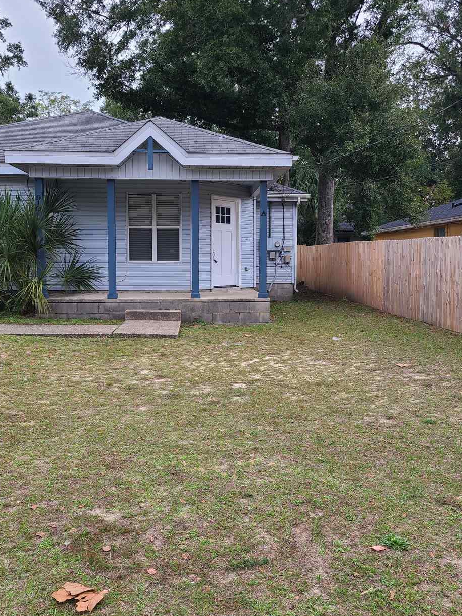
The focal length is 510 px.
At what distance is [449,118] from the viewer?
97.7ft

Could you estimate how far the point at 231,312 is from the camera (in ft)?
33.2

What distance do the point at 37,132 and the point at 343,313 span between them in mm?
9047

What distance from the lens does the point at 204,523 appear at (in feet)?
8.74

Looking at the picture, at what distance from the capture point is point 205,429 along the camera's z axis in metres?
4.07

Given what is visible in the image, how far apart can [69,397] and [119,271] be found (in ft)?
22.9

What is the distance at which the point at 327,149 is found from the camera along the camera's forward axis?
16.2 meters

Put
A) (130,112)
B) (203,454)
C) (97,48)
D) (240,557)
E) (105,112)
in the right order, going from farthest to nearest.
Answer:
(105,112) → (130,112) → (97,48) → (203,454) → (240,557)

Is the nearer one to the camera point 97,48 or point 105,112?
point 97,48

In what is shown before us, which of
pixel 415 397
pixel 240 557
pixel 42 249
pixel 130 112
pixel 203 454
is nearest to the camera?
pixel 240 557

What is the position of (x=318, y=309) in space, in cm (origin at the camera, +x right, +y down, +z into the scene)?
(223, 3, 1293)

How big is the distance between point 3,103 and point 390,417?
99.8 feet

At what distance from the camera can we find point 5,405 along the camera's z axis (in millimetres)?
4596

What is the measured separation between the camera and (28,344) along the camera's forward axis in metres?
7.28

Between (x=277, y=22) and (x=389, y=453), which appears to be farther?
(x=277, y=22)

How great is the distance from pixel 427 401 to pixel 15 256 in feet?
25.5

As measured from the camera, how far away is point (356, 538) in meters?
2.55

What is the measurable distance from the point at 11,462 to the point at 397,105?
16.7m

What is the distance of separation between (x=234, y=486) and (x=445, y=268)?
24.4ft

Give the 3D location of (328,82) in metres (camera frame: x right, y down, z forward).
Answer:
(3.00, -6.96, 15.49)

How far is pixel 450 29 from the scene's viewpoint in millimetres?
28038

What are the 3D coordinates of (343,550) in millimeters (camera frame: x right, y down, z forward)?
(539, 1162, 2435)

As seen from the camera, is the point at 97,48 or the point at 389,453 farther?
the point at 97,48
